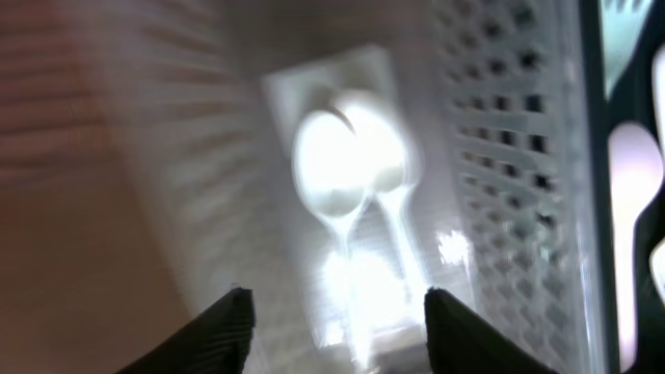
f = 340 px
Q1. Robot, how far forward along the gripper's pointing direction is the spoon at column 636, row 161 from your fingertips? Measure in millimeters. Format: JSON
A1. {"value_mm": 104}

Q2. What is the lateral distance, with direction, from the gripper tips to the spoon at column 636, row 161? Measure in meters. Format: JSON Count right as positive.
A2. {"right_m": 0.169}

